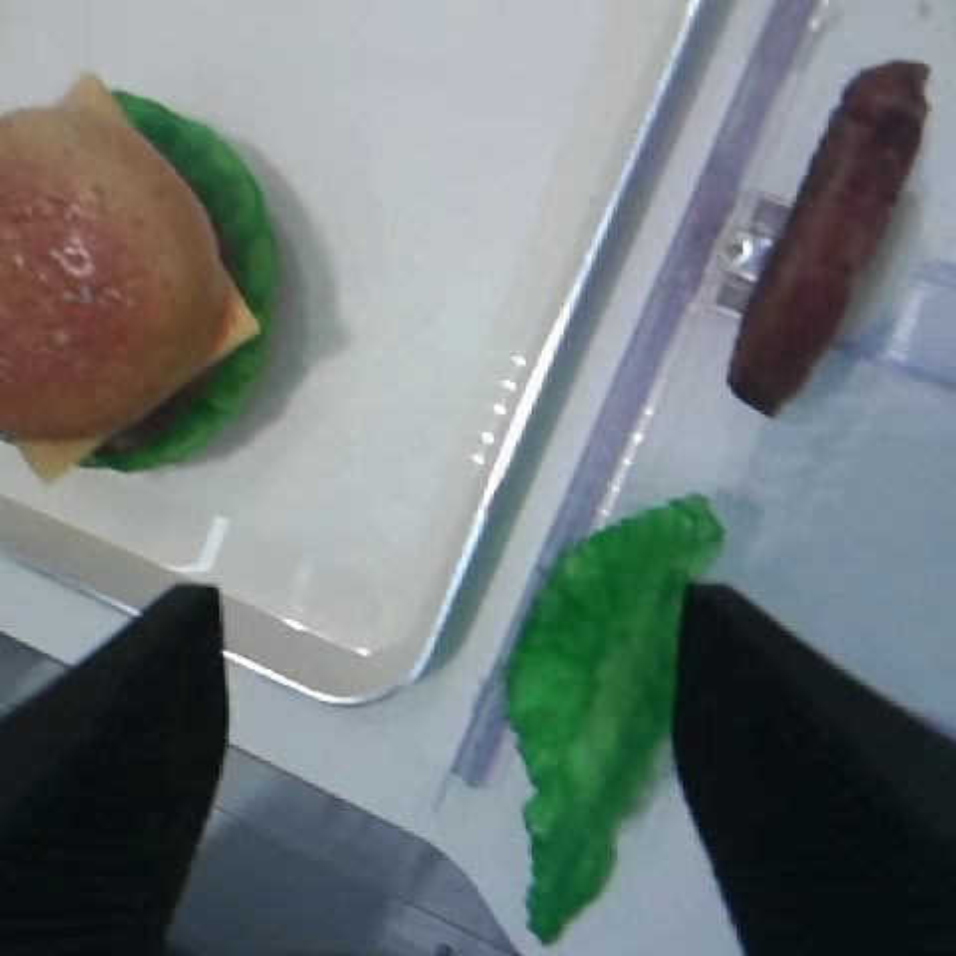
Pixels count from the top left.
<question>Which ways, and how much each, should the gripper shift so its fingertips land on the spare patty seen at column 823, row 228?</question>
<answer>Right 7.8cm, then up 3.6cm, then forward 10.0cm.</answer>
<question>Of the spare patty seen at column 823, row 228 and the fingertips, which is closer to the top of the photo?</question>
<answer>The spare patty seen at column 823, row 228.</answer>
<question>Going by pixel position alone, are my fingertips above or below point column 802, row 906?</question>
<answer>Above.</answer>
